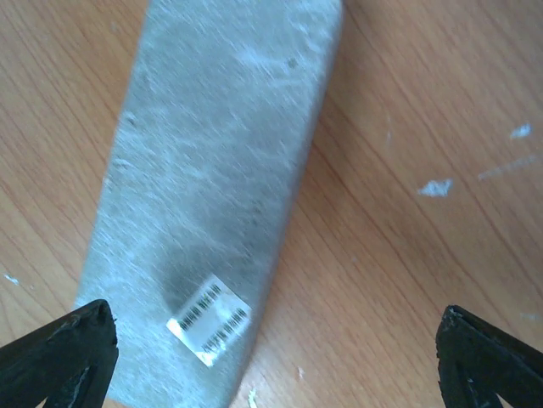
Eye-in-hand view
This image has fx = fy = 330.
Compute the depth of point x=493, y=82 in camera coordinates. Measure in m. 0.129
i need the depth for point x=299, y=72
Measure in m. 0.105
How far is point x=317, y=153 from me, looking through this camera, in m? 0.140
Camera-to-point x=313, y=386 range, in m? 0.144
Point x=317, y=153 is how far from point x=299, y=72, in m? 0.042
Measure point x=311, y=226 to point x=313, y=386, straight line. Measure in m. 0.070
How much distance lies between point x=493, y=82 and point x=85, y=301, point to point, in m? 0.176
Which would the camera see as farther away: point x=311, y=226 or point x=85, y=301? point x=311, y=226
